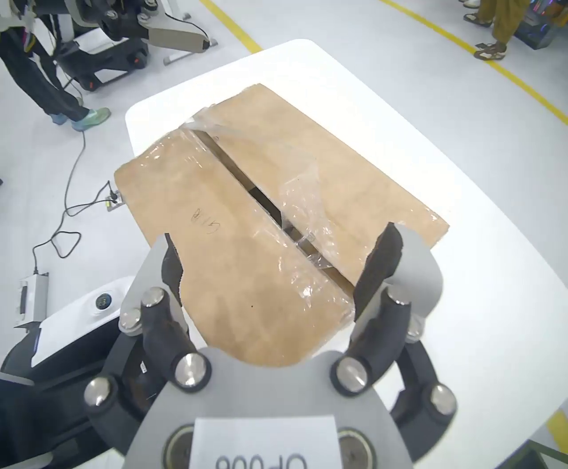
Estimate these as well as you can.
Q: what depth is the flat brown cardboard box seen at (213, 208) at
(in meters)
A: 0.23 meters.
Q: Please tell me whether point (275, 125) or point (63, 132) is farther from the camera.
A: Point (63, 132).
Q: How far is point (122, 120) from where the picture was taken? (in meters)
A: 1.50 meters.
Q: checking depth order, point (478, 367) or point (126, 105) nearer the camera?
A: Point (478, 367).
Q: Does the camera see point (461, 105) from a shorter distance than point (393, 58)?
A: Yes.
Q: Measure the straight-line distance from point (393, 58) to the flat brown cardboard box seen at (213, 208). (in meters)
A: 2.01 meters.
